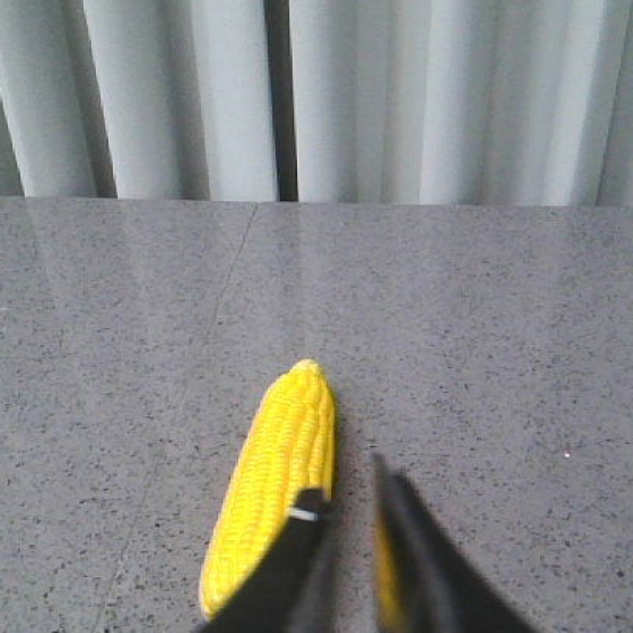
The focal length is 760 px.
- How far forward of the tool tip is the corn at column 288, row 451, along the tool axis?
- About 22.2 cm, forward only.
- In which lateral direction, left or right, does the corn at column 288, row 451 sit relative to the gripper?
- Left, as far as I can tell.
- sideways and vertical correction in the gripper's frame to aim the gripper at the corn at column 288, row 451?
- Move 3.1 cm left and 11.0 cm down.
